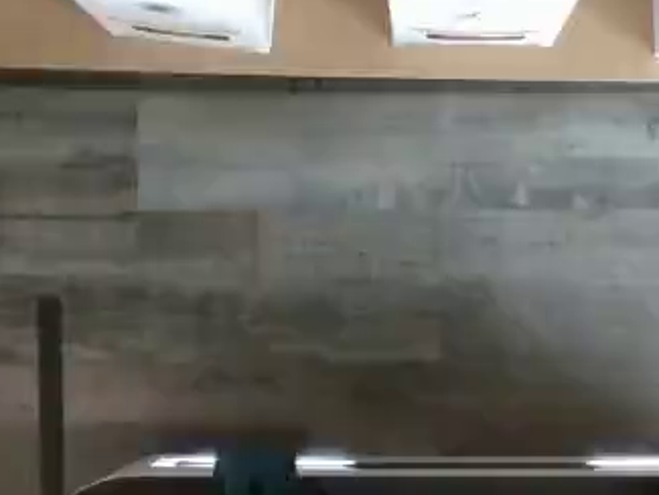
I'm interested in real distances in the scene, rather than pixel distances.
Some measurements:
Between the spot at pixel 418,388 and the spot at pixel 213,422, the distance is 16.9cm.
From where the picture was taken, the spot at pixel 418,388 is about 98.2cm away.
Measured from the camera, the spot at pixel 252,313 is 99.5cm away.
